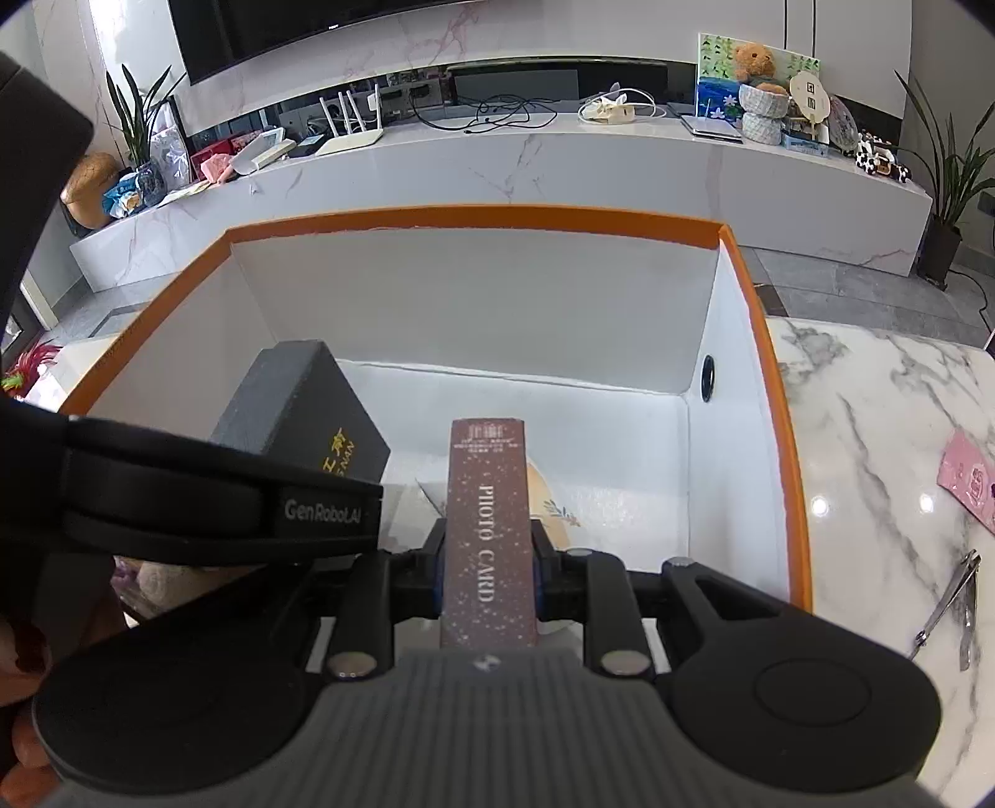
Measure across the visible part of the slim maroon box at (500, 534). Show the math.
Actual span ≈ 2.0 cm
Edge pixels: (446, 534), (531, 534)
Apparent span = 531 - 446 = 85 px
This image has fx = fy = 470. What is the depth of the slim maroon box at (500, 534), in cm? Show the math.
Distance from the camera = focal length · actual span / apparent span = 470 · 2.0 / 85 = 11.1 cm
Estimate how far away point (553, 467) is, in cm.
24.7
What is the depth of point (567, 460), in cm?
24.9
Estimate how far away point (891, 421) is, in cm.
23.4
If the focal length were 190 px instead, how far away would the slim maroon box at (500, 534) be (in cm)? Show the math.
Distance from the camera = focal length · actual span / apparent span = 190 · 2.0 / 85 = 4.5 cm
